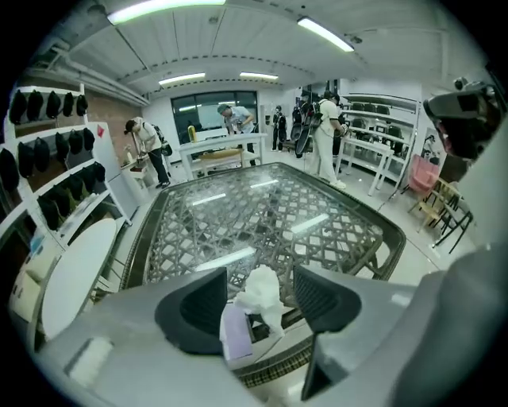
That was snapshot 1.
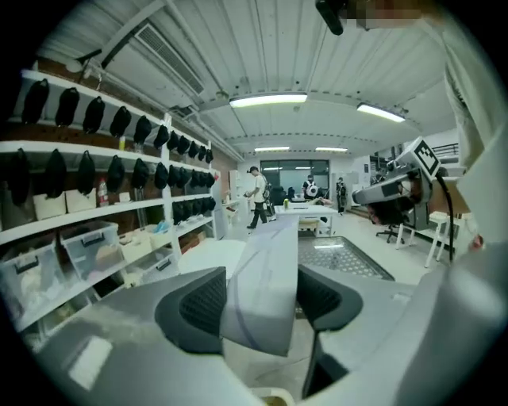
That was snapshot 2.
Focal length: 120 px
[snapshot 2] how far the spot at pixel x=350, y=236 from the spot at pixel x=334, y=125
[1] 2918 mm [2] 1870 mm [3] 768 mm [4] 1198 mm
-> 1
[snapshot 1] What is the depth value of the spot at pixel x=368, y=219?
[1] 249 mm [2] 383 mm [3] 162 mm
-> 1
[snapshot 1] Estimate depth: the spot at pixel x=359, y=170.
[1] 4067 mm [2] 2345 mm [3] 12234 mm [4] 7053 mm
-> 2
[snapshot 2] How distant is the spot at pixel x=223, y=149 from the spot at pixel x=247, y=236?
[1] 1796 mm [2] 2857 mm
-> 2
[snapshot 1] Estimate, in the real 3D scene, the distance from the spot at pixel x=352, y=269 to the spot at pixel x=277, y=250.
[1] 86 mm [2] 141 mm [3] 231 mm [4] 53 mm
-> 2
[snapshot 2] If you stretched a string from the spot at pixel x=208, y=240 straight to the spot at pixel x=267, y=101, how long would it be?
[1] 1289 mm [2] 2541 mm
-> 2
